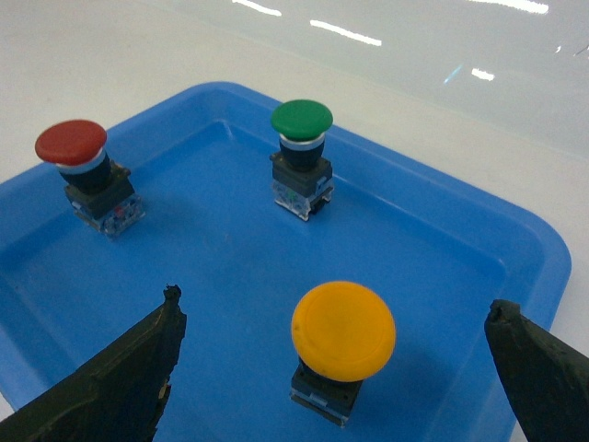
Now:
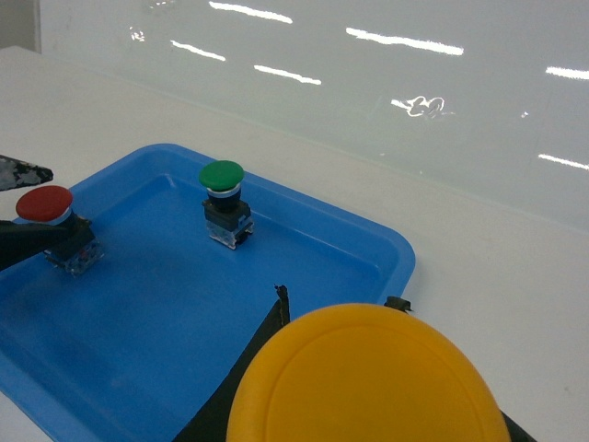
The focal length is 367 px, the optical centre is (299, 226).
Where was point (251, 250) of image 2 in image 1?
[328, 223]
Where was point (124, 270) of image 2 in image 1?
[168, 236]
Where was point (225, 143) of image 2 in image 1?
[293, 87]
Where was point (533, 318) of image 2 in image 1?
out of view
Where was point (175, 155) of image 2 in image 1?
[235, 96]
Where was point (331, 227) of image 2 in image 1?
[439, 203]
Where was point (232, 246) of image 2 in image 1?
[304, 216]
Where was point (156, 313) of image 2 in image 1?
[206, 298]
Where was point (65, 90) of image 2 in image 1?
[114, 21]
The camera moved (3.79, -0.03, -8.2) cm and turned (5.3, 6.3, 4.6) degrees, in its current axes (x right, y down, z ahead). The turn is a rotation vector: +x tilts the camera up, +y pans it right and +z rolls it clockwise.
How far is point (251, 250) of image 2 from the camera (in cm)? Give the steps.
In image 1: (328, 223)
Lens distortion: small
Without the rotation = (328, 223) rotated by (-5.3, -6.3, -4.6) degrees = (289, 256)
Shift in x = 289 - 251 = 38 px
Pixels from centre = 289 - 299 = -10 px
Depth = (focal length × move right - pixels from centre × move ahead) / shift = (367 × 3.79 - (-10) × (-8.2)) / 38 = (1390.93 - 82) / 38 = 1308.93 / 38 = 34.4 cm
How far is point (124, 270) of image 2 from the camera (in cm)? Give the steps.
In image 1: (168, 236)
Lens distortion: small
Without the rotation = (168, 236) rotated by (-5.3, -6.3, -4.6) degrees = (122, 284)
Shift in y = 284 - 270 = 14 px
Pixels from centre = 284 - 226 = 58 px
Depth = (focal length × move down - pixels from centre × move ahead) / shift = (367 × (-0.03) - 58 × (-8.2)) / 14 = (-11.01 - (-475.6)) / 14 = 464.59 / 14 = 33.2 cm
